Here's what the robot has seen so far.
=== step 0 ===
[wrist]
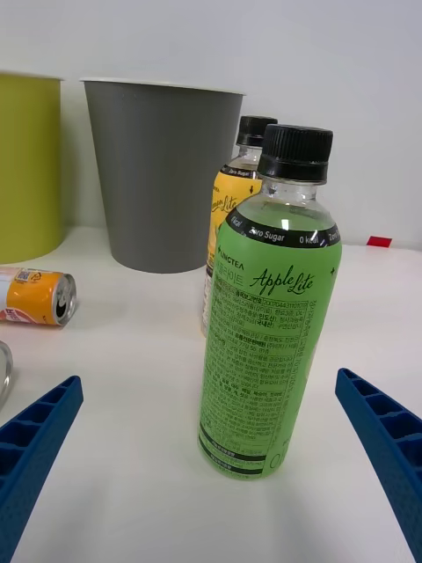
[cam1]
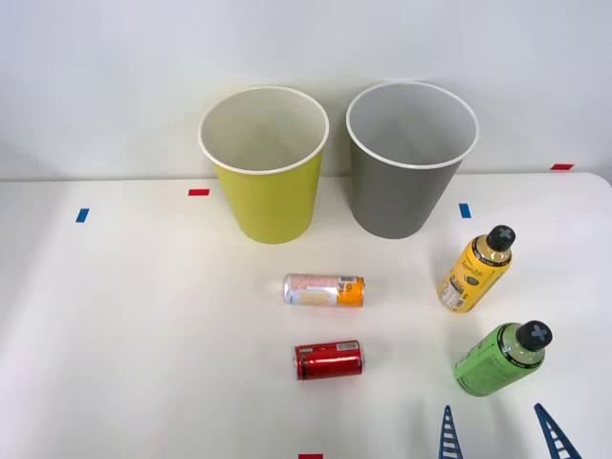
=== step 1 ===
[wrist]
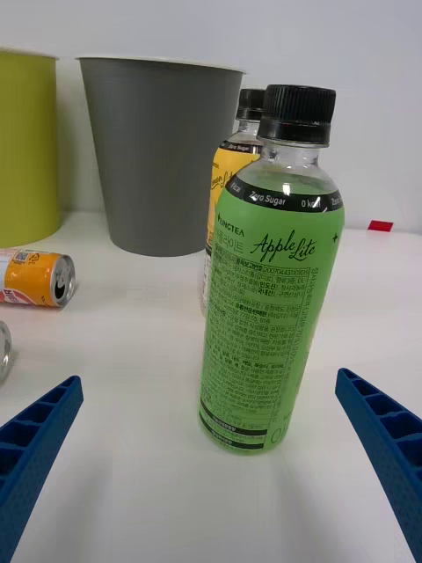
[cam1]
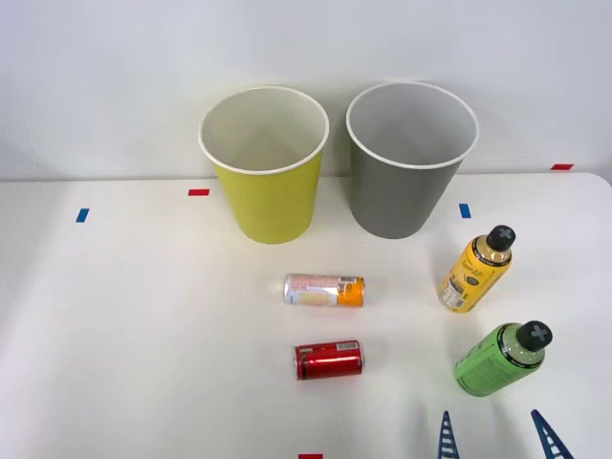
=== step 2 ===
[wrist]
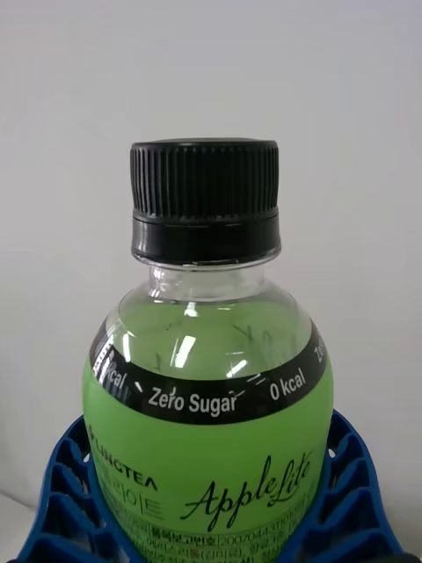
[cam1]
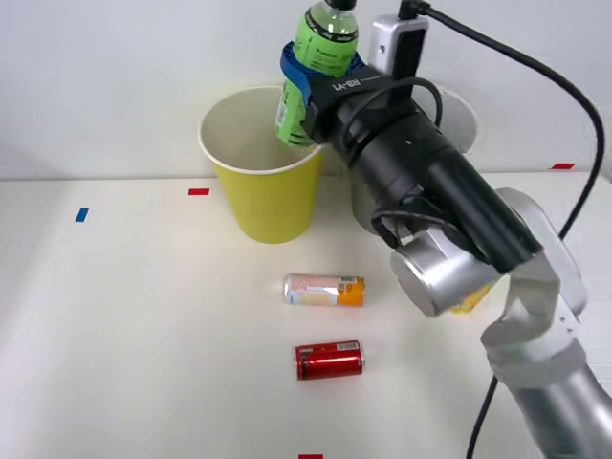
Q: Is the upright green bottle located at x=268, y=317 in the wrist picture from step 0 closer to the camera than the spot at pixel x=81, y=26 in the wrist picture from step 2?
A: yep
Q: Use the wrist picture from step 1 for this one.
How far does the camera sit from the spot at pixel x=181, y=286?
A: 15.9 inches
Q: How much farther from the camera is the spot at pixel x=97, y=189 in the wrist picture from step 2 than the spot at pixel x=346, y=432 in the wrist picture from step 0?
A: 1.7 inches
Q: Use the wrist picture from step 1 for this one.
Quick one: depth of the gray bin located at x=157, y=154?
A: 15.5 inches
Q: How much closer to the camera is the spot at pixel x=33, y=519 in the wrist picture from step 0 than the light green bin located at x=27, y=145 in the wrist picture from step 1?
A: 9.1 inches
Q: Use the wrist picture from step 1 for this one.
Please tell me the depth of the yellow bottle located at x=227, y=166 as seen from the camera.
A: 10.6 inches
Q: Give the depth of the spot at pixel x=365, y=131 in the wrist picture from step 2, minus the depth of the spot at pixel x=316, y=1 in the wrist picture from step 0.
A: -9.8 inches
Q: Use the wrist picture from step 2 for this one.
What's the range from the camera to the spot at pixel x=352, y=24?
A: 8.2 inches
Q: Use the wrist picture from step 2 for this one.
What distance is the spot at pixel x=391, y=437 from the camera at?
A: 9.7 inches
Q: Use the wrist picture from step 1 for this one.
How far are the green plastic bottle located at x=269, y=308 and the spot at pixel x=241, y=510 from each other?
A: 4.6 inches
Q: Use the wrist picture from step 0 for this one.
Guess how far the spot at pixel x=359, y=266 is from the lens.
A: 21.7 inches
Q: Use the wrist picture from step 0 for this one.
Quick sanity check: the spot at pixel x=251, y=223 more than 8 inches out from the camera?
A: nope
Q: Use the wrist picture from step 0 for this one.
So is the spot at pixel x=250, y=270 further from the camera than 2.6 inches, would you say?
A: yep
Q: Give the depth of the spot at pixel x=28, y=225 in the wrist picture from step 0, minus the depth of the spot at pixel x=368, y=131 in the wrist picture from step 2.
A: 9.6 inches
